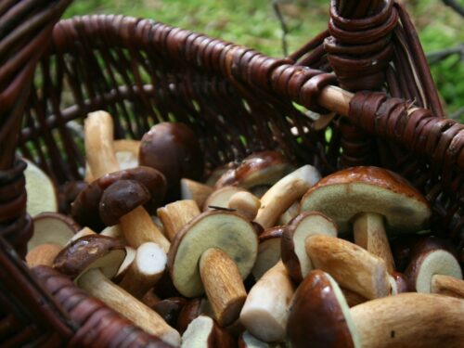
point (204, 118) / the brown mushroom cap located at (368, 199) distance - 0.210 m
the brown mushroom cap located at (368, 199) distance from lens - 0.537 m
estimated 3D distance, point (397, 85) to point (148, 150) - 0.189 m
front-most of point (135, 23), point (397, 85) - Point (397, 85)
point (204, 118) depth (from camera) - 0.714 m
